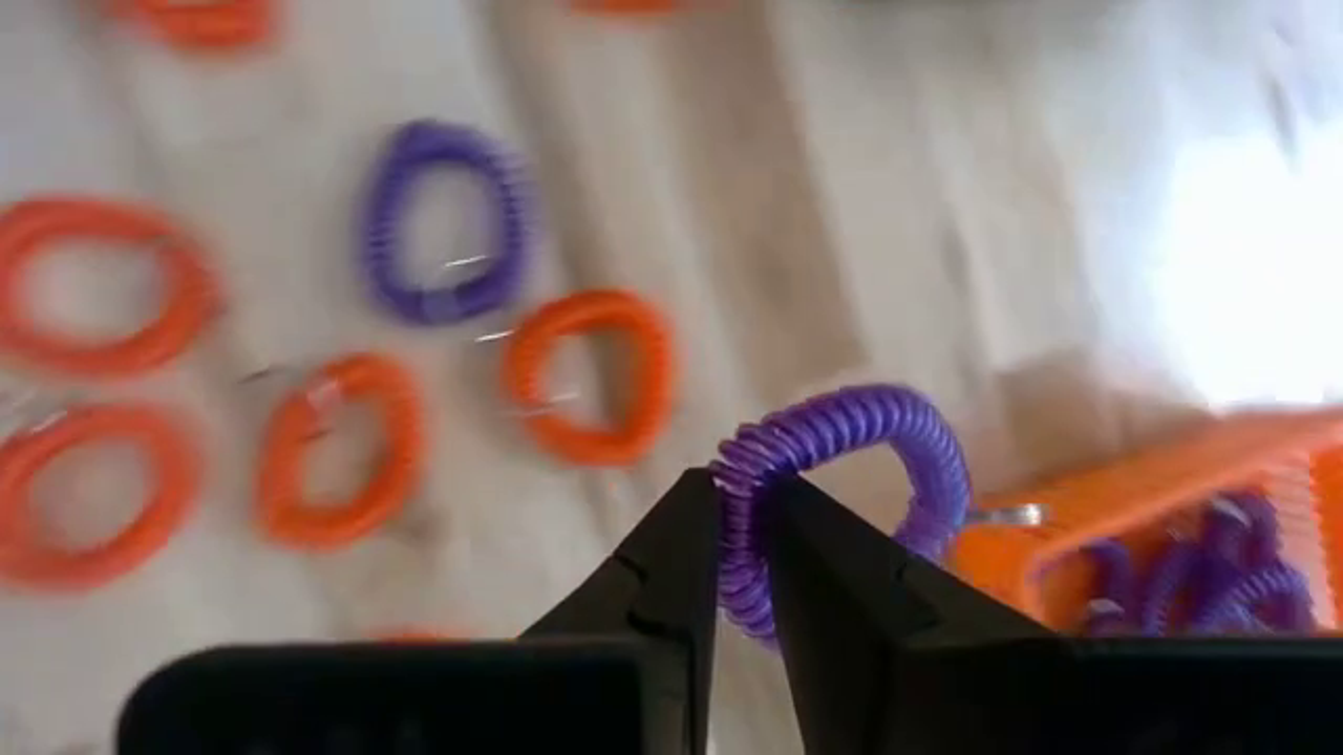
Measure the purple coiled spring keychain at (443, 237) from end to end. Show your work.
True span: about 5.7 cm
Opposite edges: (429, 324), (462, 126)
Span in the image = sqrt((462 - 429)^2 + (324 - 126)^2) = 201 px
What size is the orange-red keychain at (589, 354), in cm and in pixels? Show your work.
True span: about 5.1 cm
Opposite edges: (589, 292), (589, 464)
Span in the image = 464 - 292 = 172 px
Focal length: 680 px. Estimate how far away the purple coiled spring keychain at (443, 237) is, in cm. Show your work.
Depth = focal length * true span / span in the image = 680 * 5.7 / 201 = 19.3 cm
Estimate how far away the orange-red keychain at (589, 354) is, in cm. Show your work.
Depth = focal length * true span / span in the image = 680 * 5.1 / 172 = 20.2 cm
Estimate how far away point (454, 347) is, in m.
0.199
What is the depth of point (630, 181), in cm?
20.6
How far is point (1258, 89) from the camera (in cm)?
24.9
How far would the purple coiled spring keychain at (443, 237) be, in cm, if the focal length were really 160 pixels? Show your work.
Depth = focal length * true span / span in the image = 160 * 5.7 / 201 = 4.5 cm
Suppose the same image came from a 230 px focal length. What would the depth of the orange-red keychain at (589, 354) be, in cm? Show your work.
Depth = focal length * true span / span in the image = 230 * 5.1 / 172 = 6.8 cm
